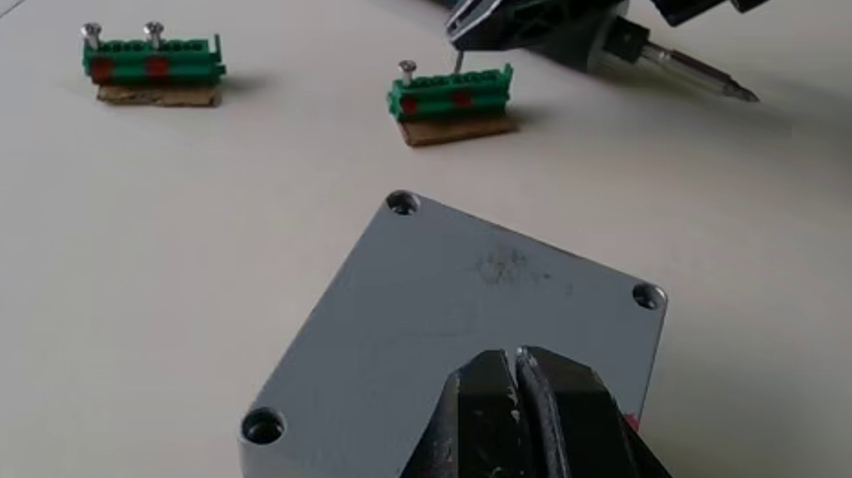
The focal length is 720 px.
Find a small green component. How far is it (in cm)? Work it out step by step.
Location: (467, 93)
Edges: (390, 104), (509, 88)
Size in the image = √((509 - 390)² + (104 - 88)²) = 120 px
Real size ≈ 4.6 cm
Distance = focal length · real size / size in the image = 720 · 4.6 / 120 = 27.6 cm
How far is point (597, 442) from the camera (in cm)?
7.0
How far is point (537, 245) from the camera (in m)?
0.173
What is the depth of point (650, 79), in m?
0.313
